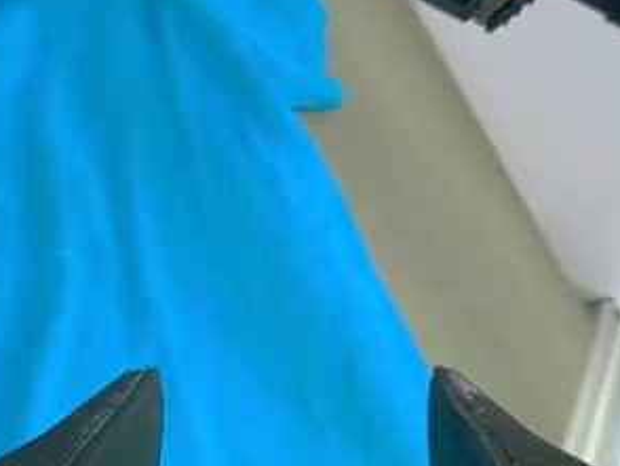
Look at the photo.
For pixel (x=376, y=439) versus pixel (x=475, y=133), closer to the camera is pixel (x=376, y=439).
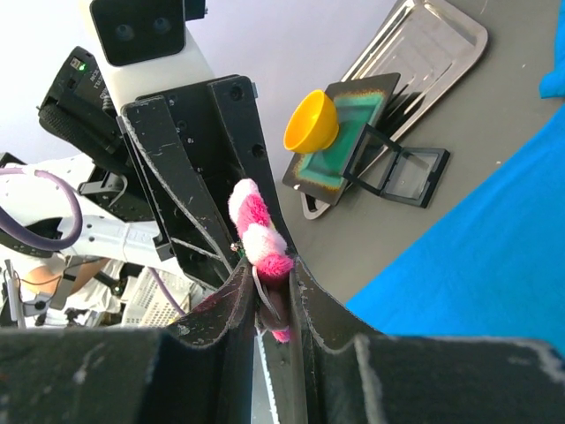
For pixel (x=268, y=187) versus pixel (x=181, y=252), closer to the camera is pixel (x=268, y=187).
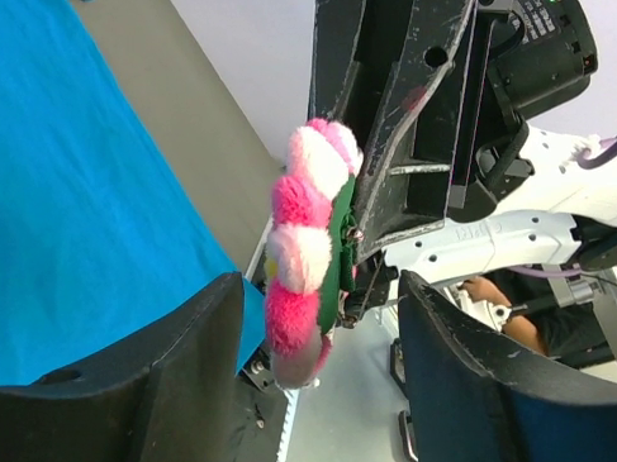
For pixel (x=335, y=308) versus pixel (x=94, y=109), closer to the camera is pixel (x=335, y=308).
